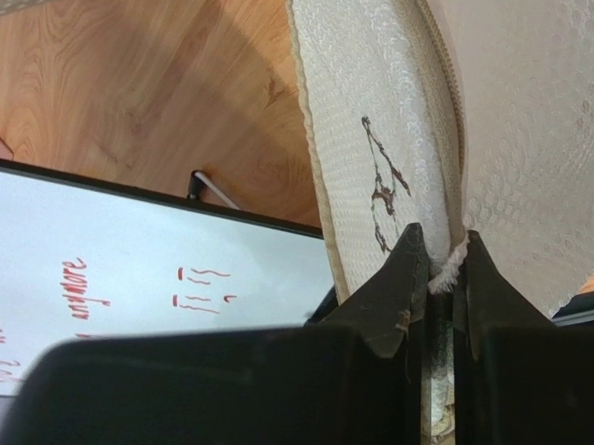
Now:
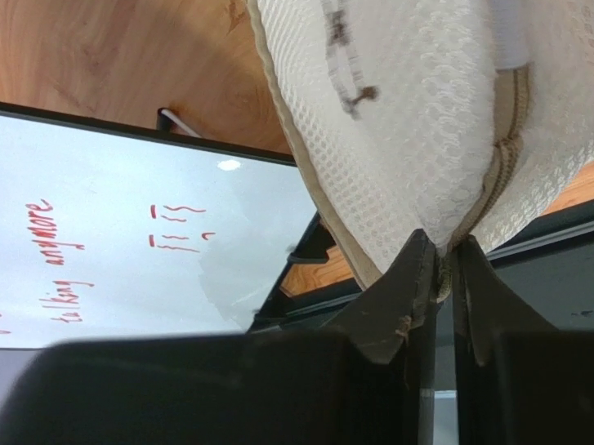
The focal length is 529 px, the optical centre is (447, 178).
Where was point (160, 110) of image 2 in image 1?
[194, 172]
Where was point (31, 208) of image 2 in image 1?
[66, 265]
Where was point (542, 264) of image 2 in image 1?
hidden
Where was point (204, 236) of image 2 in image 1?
[226, 298]
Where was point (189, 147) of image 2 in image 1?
[220, 216]
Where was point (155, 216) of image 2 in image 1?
[181, 278]
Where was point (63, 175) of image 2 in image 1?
[100, 237]
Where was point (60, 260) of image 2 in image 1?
[86, 315]
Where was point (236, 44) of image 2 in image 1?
[272, 118]
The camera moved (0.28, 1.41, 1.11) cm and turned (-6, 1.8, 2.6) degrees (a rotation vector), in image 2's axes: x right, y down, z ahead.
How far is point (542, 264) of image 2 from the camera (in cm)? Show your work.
In image 1: hidden, so can't triangulate
Depth ≈ 33.3 cm
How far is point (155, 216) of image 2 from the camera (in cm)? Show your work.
In image 1: (181, 278)
Lens distortion: small
Without the rotation = (181, 278) rotated by (6, -1.8, -2.6) degrees = (168, 235)
Parallax in y = 235 - 216 = 19 px
Pixels from centre = 235 - 178 = 57 px
Depth = (focal length · move down - pixels from centre · move ahead) / parallax = (529 · 1.41 - 57 · 1.11) / 19 = (745.89 - 63.27) / 19 = 682.62 / 19 = 35.9 cm
